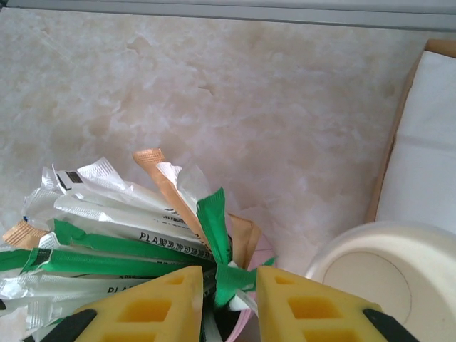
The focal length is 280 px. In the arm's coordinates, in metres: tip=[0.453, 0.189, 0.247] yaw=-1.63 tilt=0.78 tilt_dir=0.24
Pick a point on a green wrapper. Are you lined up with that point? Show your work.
Green wrapper: pixel (217, 228)
Where the gripper would land, going straight down: (241, 276)
Error right in the picture ≈ -0.009 m
Error up in the picture ≈ 0.019 m
Picture right, in the arm's axes = (cos(yaw), sin(yaw)) = (cos(-1.63), sin(-1.63)) = (-0.059, -0.998)
Picture up, in the arm's axes = (-sin(yaw), cos(yaw)) = (0.998, -0.059)
Move = error right * picture right + error up * picture up = -0.009 * (-0.059, -0.998) + 0.019 * (0.998, -0.059) = (0.019, 0.008) m
New position = tip + move = (0.453, 0.189) + (0.019, 0.008) = (0.472, 0.197) m
Distance to move = sqrt(0.019^2 + 0.008^2) = 0.021 m
Lined up (within 0.02 m)? 0.021 >= 0.02, so no
